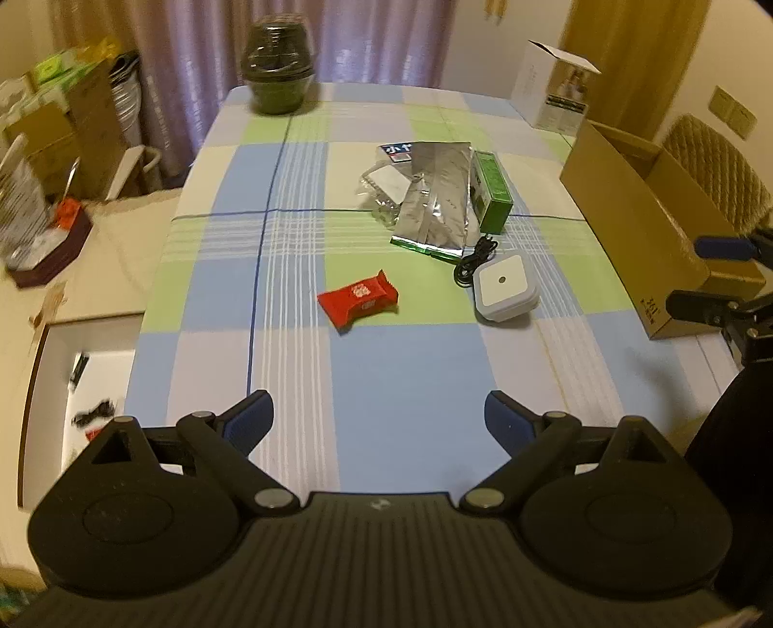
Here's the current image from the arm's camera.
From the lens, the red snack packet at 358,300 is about 32.7 centimetres away.
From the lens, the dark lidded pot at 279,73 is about 48.2 centimetres away.
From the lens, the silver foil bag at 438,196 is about 39.6 centimetres away.
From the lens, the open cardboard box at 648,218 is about 35.2 centimetres away.
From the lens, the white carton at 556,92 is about 59.2 centimetres away.
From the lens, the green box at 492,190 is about 40.5 centimetres away.
